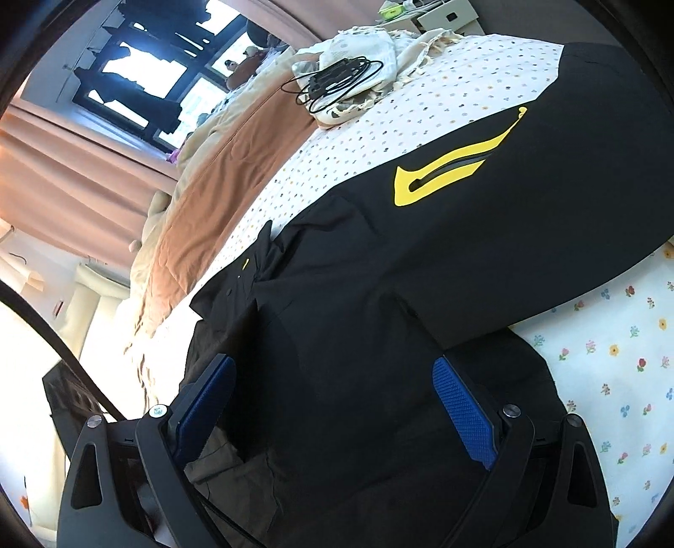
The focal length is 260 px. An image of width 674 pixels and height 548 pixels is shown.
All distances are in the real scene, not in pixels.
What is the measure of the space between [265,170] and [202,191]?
0.565 feet

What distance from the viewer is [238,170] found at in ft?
1.816

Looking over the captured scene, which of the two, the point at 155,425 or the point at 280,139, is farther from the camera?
the point at 280,139

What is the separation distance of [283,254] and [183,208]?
1.479 feet

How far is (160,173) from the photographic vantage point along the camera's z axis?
1054 millimetres

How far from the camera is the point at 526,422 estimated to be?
6.2cm

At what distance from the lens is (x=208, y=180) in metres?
0.563

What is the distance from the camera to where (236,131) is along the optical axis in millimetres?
533

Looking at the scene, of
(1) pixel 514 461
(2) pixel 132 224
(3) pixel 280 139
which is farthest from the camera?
(2) pixel 132 224

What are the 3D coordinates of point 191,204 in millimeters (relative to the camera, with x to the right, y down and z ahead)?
(-364, -200, 584)

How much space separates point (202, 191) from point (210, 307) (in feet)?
1.075

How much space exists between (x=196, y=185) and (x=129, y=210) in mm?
1023

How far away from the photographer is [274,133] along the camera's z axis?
528mm

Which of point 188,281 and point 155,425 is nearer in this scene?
point 155,425

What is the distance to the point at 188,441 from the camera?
0.205ft

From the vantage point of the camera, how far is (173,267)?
24.93 inches

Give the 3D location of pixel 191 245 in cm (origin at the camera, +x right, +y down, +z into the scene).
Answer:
(-36.9, -9.6, 60.8)

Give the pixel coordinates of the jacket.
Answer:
[464, 253]
